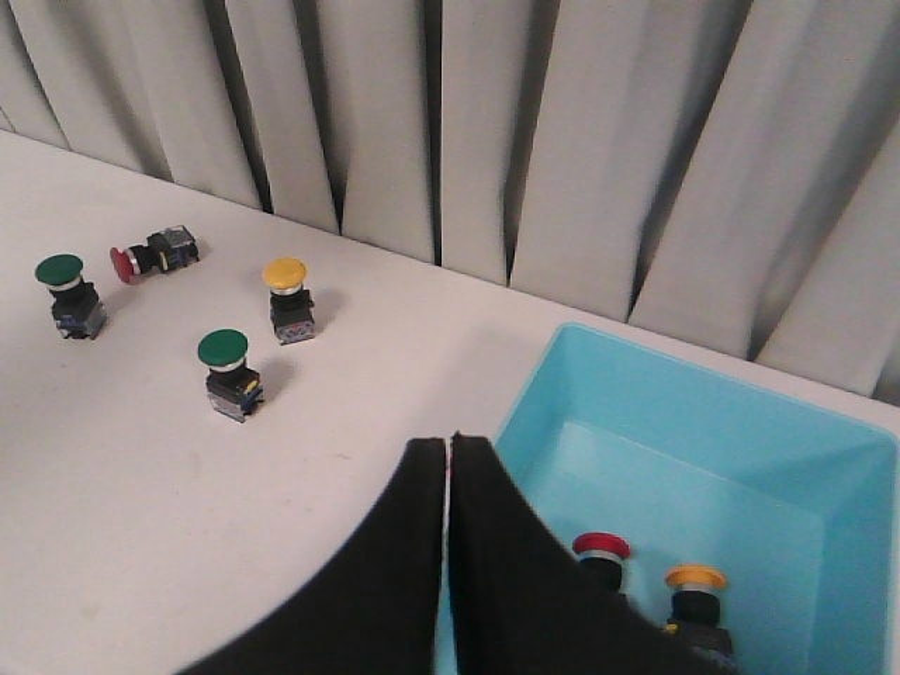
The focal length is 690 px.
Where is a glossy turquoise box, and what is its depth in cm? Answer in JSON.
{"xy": [788, 435], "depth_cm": 50.5}
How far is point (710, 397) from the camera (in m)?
0.516
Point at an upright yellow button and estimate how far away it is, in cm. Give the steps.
Location: (287, 273)
Endpoints: (263, 278), (306, 269)
Span in the image = sqrt((306 - 263)^2 + (278 - 269)^2) = 44 px
Actual span ≈ 3.8 cm
Distance from the camera = focal length * actual span / span in the image = 690 * 3.8 / 44 = 59.6 cm
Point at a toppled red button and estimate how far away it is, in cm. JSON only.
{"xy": [125, 265], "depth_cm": 68.7}
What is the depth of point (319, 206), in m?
0.759
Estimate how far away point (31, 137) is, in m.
0.896
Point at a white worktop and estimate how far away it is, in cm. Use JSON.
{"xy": [168, 463], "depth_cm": 55.6}
